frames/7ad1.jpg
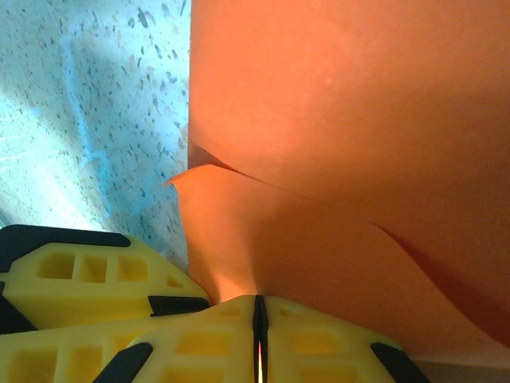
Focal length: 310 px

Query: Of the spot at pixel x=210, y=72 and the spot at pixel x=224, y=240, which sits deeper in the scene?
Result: The spot at pixel x=224, y=240
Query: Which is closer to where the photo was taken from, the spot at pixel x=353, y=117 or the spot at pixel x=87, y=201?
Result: The spot at pixel x=353, y=117
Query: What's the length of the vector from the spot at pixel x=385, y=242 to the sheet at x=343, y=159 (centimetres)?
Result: 1.7 centimeters
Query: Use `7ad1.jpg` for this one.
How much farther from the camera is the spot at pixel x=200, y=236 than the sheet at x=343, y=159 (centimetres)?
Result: 4.1 centimeters
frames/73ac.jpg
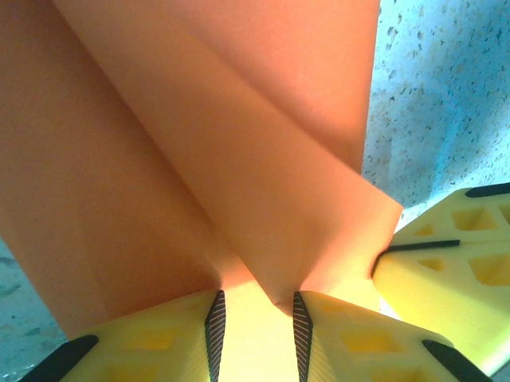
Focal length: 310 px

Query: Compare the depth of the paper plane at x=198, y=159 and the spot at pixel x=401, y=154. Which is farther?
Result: The spot at pixel x=401, y=154
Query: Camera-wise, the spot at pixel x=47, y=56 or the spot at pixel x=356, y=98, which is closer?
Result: The spot at pixel x=47, y=56
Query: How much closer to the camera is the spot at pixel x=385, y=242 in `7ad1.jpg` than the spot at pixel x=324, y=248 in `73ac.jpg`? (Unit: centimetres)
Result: 4.3 centimeters
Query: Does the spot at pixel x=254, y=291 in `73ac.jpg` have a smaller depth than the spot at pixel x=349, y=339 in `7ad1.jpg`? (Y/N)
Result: N
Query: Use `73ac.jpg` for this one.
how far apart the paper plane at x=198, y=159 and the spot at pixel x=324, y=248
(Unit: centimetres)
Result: 5.2 centimeters
